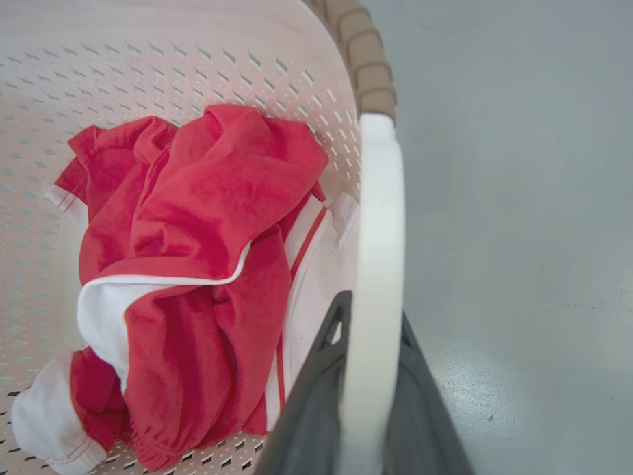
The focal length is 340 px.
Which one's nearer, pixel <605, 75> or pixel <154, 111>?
pixel <154, 111>
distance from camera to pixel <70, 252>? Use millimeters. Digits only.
256
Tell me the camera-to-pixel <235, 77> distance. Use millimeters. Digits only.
172
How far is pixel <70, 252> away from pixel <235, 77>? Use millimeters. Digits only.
182
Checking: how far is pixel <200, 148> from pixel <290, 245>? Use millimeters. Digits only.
65
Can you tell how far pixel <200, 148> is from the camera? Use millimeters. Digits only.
173
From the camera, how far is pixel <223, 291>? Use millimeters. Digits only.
155
